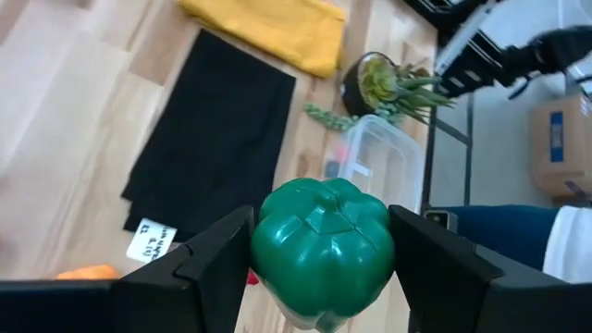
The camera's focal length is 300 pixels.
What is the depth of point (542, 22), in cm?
327.5
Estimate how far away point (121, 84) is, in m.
0.321
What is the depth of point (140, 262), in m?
0.307
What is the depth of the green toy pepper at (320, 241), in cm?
9.1
